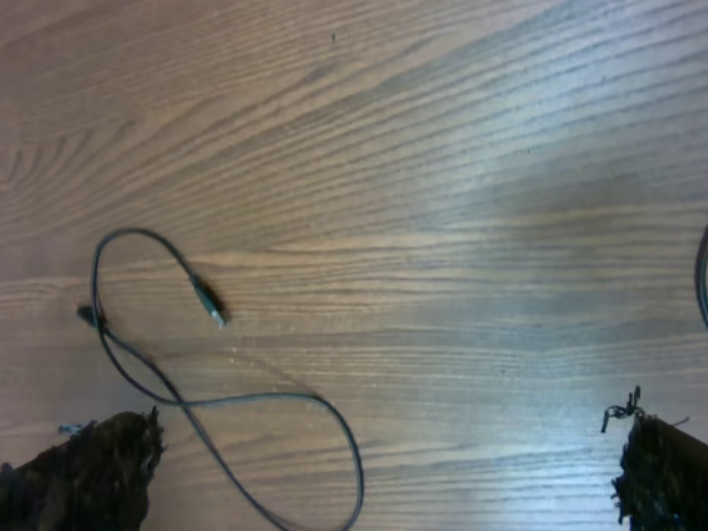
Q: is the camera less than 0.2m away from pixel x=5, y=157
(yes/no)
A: no
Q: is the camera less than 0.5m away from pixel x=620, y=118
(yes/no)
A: yes
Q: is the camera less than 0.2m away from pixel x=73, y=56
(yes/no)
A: no
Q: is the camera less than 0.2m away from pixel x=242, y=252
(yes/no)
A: no
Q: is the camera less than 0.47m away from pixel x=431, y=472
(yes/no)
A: yes
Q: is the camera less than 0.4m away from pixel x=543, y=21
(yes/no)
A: yes
